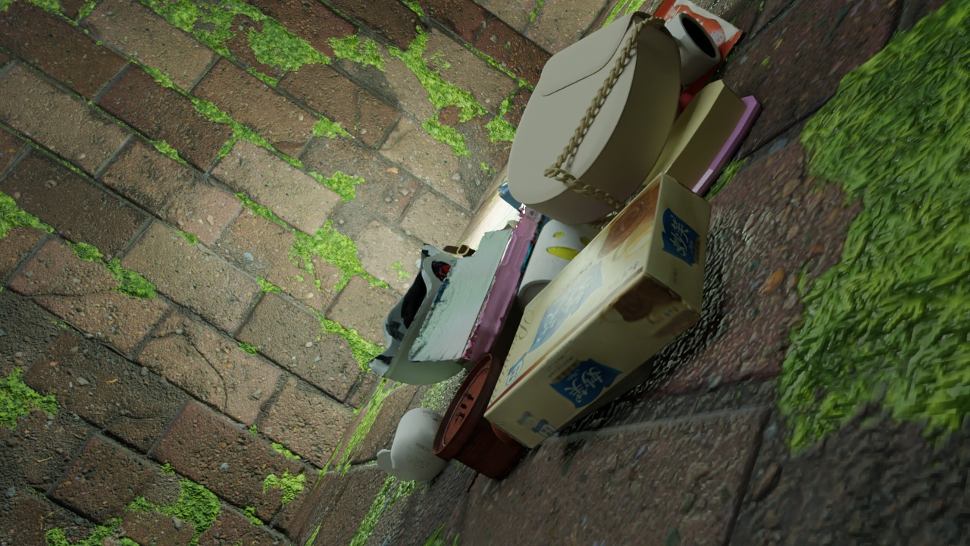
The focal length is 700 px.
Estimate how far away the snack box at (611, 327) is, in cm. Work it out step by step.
Opposite edges: (492, 423), (710, 204)
True size ≈ 25.6 cm
Apparent size = √((710 − 492)² + (423 − 204)²) = 309 px
Depth = focal length × true size / apparent size = 700 × 25.6 / 309 = 58.0 cm
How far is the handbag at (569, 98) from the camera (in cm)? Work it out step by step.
Opposite edges: (645, 13), (553, 218)
True size ≈ 23.9 cm
Apparent size = √((645 − 553)² + (218 − 13)²) = 225 px
Depth = focal length × true size / apparent size = 700 × 23.9 / 225 = 74.4 cm
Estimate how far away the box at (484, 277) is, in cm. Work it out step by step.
Opposite edges: (525, 210), (454, 362)
True size ≈ 20.4 cm
Apparent size = √((525 − 454)² + (362 − 210)²) = 168 px
Depth = focal length × true size / apparent size = 700 × 20.4 / 168 = 85.0 cm
